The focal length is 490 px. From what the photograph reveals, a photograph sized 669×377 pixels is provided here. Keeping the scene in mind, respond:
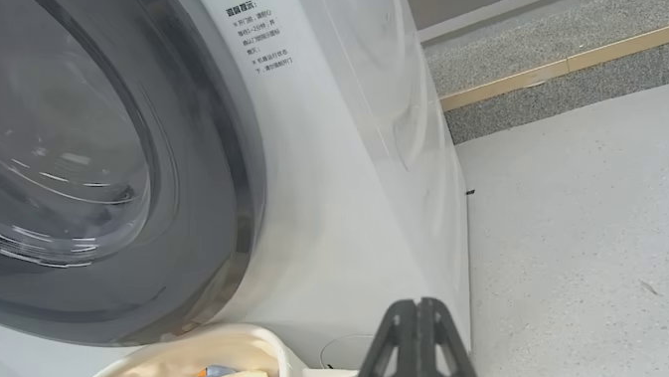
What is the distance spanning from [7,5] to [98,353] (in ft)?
1.402

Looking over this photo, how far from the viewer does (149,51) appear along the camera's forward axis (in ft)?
1.150

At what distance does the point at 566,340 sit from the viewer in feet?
1.868

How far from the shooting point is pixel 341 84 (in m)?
0.391

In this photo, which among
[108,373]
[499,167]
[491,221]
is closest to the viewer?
[108,373]

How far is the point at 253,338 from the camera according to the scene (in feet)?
1.710

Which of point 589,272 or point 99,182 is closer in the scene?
point 99,182

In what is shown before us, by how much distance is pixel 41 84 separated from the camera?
446 millimetres

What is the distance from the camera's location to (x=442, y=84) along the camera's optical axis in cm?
111.8

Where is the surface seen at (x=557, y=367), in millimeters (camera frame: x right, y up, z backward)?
(269, -217, -544)

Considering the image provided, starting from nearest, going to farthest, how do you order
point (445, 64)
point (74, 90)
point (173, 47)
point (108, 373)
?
point (173, 47) < point (74, 90) < point (108, 373) < point (445, 64)

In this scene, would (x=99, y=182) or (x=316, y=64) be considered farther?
(x=99, y=182)

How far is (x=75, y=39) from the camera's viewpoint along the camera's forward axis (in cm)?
37.5

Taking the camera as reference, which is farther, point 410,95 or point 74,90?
point 410,95

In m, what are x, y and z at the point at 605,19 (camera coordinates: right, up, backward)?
(0.591, 0.373, -1.029)

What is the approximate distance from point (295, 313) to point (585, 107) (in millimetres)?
812

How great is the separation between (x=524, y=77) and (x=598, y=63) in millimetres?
152

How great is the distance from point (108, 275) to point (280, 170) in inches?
8.49

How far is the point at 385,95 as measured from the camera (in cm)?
49.3

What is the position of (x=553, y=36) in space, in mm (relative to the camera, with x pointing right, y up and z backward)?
(486, 341, -1069)

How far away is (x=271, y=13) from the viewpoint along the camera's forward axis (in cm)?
36.2

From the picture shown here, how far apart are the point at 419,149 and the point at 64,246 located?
1.256 feet

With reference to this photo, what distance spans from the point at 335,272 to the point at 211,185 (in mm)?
156
